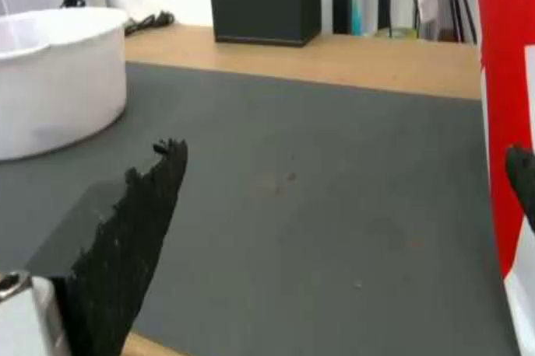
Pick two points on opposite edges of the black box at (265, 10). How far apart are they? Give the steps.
True size ≈ 22.5 cm
Endpoints: (212, 10), (320, 10)
Size in the image = 320 - 212 = 108 px
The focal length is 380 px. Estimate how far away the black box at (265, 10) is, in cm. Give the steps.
Distance from the camera = focal length × true size / size in the image = 380 × 22.5 / 108 = 79.2 cm
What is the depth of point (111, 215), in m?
0.087
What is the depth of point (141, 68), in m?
0.684
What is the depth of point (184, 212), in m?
0.348
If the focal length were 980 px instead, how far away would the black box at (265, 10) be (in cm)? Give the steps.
Distance from the camera = focal length × true size / size in the image = 980 × 22.5 / 108 = 204.2 cm
